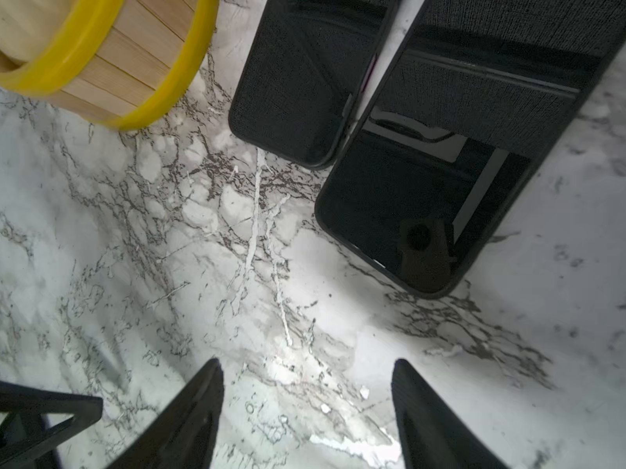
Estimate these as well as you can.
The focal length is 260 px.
What's the depth of the yellow-rimmed wooden basket near x=85, y=61 in this frame in inches?
=> 5.4
how far apart the glossy screen near x=423, y=194 and the yellow-rimmed wooden basket near x=85, y=61
Answer in inches.
=> 7.5
I need the actual distance from the spot at x=184, y=147 to the spot at x=479, y=434, not the on-screen one. Answer in inches.
=> 8.8
Estimate the camera's range to the glossy screen near x=423, y=194. Answer in inches.
=> 4.8
